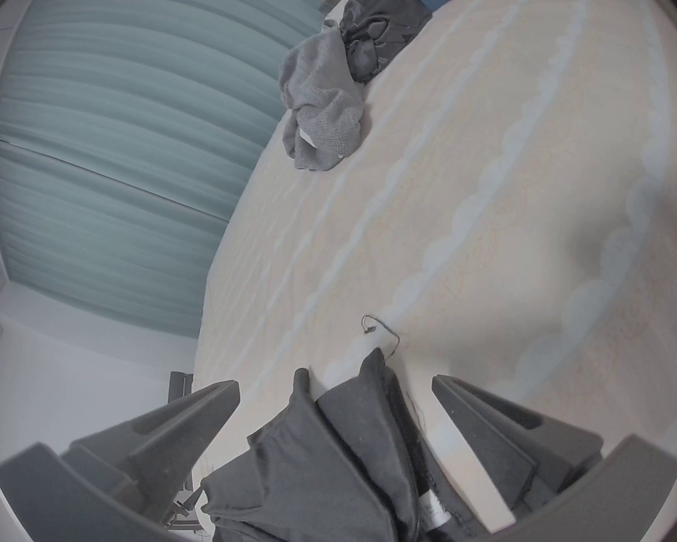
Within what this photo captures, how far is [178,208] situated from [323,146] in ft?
4.824

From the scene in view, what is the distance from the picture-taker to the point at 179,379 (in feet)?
5.476

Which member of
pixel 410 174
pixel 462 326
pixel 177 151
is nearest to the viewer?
pixel 462 326

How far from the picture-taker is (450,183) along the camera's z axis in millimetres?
128

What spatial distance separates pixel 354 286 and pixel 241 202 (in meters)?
1.025

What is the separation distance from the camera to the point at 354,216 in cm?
19.9

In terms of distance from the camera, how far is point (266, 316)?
0.296 m

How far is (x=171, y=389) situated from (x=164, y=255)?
4.324 feet

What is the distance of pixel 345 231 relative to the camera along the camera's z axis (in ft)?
0.672

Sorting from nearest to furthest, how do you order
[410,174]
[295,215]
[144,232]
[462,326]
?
[462,326] < [410,174] < [295,215] < [144,232]

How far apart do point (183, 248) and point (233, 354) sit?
57.70 inches

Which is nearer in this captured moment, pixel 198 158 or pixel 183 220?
pixel 198 158

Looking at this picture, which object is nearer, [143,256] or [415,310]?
[415,310]

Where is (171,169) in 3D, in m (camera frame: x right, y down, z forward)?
(-1.040, -0.638, 1.043)

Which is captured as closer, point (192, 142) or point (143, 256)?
point (192, 142)

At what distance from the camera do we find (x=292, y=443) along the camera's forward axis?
6.39 inches

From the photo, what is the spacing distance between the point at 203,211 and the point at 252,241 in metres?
1.136

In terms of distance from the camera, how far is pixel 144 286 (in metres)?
1.484

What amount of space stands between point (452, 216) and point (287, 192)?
32.9cm

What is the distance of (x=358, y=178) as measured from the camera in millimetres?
213

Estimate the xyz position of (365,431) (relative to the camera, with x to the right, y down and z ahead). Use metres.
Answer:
(0.017, 0.098, 0.112)

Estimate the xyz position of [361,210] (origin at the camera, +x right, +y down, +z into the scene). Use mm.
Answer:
(22, -55, 194)

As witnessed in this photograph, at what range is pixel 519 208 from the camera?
9.0 cm
